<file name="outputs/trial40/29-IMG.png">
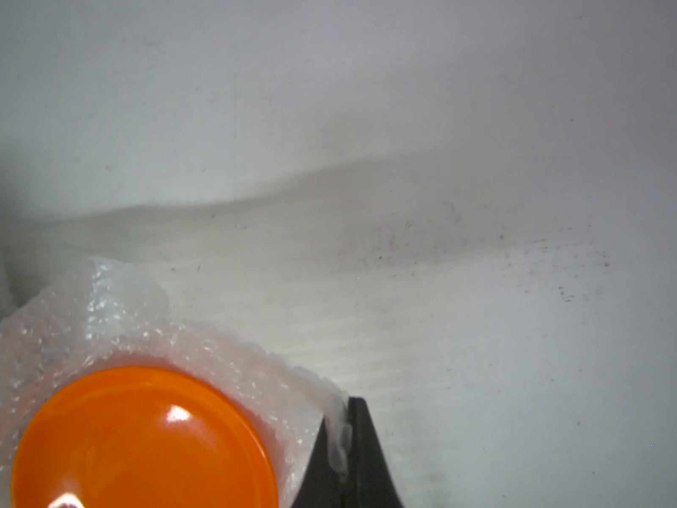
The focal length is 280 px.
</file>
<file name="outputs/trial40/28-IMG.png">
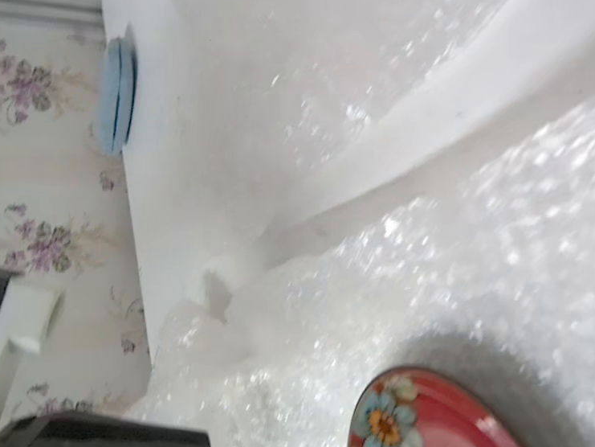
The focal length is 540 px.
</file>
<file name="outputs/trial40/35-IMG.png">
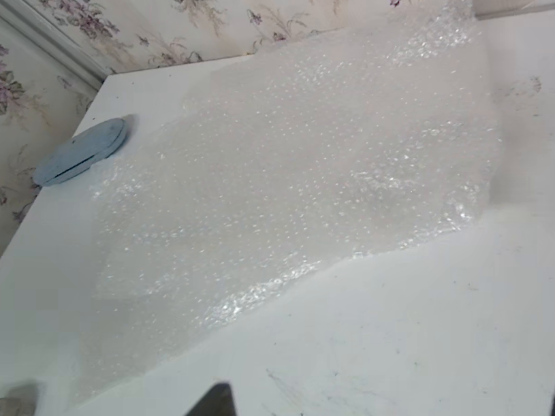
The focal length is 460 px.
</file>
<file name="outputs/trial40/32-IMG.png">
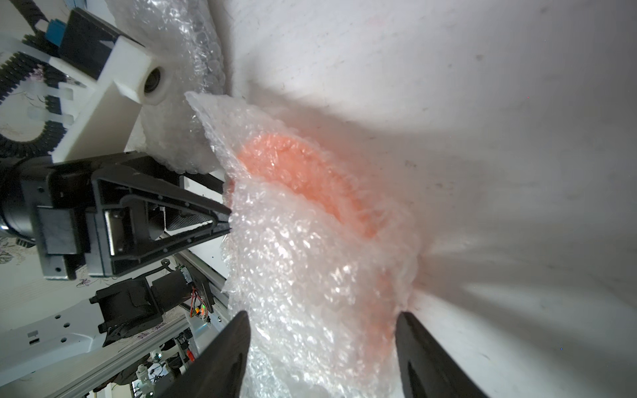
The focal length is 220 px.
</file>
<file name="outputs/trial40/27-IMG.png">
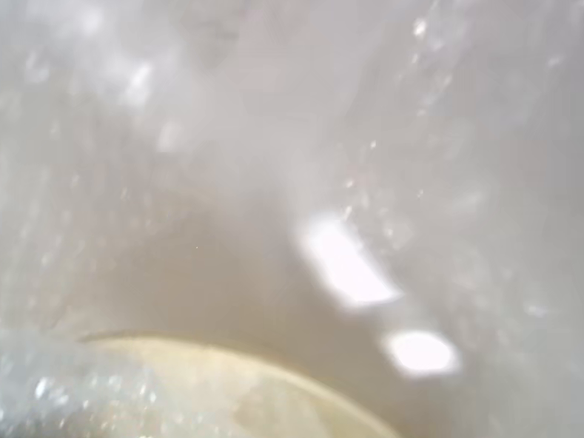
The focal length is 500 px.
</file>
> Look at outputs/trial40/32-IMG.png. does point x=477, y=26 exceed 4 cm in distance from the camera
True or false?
True.
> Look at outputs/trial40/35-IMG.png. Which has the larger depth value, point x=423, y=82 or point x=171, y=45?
Point x=171, y=45.
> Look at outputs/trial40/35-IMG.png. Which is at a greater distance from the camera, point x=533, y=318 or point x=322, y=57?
Point x=322, y=57.
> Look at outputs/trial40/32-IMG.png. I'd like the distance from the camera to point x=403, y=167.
9.6 cm.
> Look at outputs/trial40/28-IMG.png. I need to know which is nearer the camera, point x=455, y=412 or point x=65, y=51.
Point x=455, y=412.
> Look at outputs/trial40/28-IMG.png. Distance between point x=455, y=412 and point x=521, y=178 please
9.2 cm.
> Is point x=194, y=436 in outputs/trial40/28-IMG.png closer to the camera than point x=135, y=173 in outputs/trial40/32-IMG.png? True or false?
False.
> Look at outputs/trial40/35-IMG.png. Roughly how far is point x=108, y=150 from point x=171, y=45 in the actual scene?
17.9 cm.
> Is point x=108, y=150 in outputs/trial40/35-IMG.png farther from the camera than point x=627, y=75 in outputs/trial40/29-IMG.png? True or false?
True.
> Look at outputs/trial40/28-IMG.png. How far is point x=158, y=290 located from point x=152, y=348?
12.3 cm.
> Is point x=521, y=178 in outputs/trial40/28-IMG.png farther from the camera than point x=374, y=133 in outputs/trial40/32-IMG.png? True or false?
True.
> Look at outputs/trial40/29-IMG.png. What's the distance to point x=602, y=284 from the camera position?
17.4 cm.
